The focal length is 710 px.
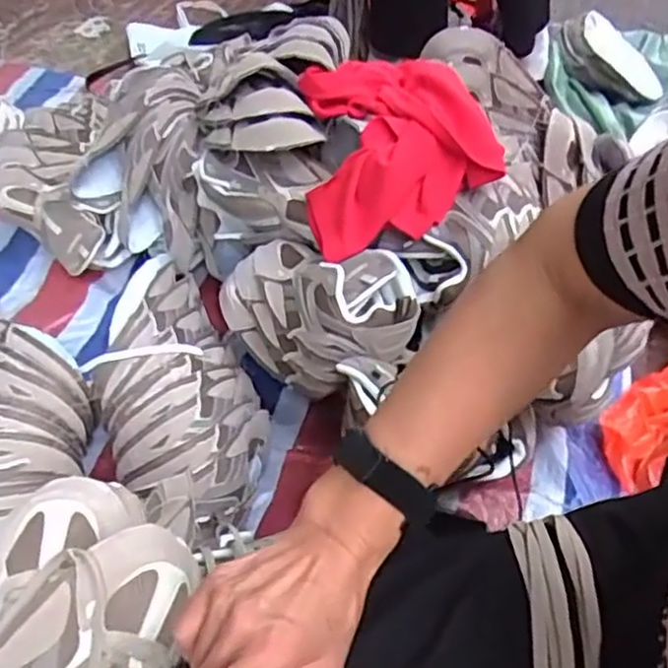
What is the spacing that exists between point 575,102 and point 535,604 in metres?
1.161

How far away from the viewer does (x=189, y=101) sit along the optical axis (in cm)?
97.1

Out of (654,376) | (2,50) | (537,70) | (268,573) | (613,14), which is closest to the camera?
(268,573)

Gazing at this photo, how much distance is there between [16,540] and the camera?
50.9 cm

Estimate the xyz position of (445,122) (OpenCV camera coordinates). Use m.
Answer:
(0.124, -0.235, 0.784)

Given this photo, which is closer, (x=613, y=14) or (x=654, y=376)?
(x=654, y=376)

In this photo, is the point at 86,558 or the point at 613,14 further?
the point at 613,14

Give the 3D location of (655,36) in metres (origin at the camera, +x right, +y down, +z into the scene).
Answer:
(0.669, -0.618, 1.467)

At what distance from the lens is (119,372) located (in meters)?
0.832

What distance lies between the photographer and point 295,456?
908 millimetres

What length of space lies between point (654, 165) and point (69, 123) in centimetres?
99.7

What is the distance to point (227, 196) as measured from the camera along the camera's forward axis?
2.773 ft

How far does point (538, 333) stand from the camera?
16.13 inches

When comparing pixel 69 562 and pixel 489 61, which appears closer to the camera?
pixel 69 562

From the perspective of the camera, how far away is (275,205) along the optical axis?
84.3 centimetres

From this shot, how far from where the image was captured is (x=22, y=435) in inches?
29.79

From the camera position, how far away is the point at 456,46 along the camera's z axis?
94.6 centimetres

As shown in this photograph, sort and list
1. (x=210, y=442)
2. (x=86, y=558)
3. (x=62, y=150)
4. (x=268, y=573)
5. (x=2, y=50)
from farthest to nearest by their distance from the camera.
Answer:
(x=2, y=50), (x=62, y=150), (x=210, y=442), (x=86, y=558), (x=268, y=573)

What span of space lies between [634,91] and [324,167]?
861 millimetres

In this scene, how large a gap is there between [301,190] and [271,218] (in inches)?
2.04

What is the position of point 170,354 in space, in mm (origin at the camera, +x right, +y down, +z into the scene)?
(-191, 24, 826)

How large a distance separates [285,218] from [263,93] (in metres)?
0.145

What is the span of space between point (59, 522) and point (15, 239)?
77.3 centimetres
